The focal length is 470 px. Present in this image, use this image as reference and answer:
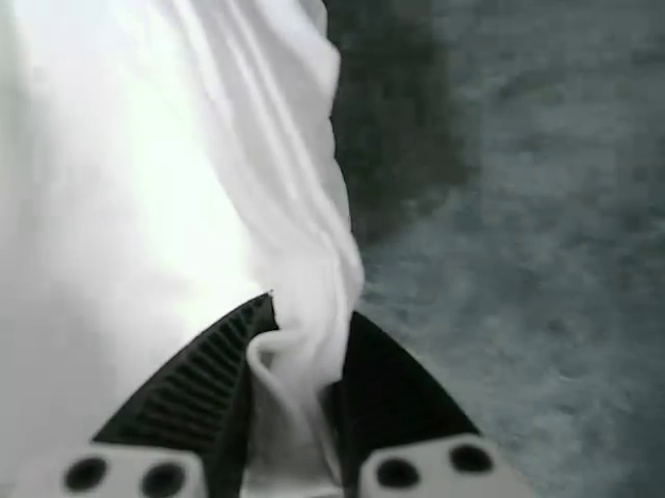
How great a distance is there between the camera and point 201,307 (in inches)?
5.77

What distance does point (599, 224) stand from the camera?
0.144 m

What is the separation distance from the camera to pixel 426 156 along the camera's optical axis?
0.136m

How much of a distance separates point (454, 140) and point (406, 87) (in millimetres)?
21

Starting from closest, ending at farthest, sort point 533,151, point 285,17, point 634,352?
point 285,17 < point 533,151 < point 634,352

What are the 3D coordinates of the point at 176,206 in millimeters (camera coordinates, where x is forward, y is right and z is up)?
(136, -43, 10)

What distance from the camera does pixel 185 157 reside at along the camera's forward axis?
5.08 inches

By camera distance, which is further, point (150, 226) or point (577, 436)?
point (577, 436)

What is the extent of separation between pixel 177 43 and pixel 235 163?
0.031 meters

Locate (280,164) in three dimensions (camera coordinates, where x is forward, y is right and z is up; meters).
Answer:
(0.121, -0.012, 0.020)

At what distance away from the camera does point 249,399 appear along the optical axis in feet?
0.322

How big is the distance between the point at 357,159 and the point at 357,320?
48mm

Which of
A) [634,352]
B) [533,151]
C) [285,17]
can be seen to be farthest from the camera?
[634,352]

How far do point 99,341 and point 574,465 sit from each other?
191 millimetres

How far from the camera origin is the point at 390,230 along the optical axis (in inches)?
5.85

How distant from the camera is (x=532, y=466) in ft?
0.647

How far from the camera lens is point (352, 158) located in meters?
0.137

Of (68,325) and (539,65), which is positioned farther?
(68,325)

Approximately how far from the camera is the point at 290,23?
0.358 feet

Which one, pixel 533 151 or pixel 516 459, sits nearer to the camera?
pixel 533 151

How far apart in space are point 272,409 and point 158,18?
95 mm

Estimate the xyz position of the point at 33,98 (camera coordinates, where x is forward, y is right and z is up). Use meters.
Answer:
(0.126, -0.078, 0.039)

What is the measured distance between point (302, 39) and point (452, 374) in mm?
127
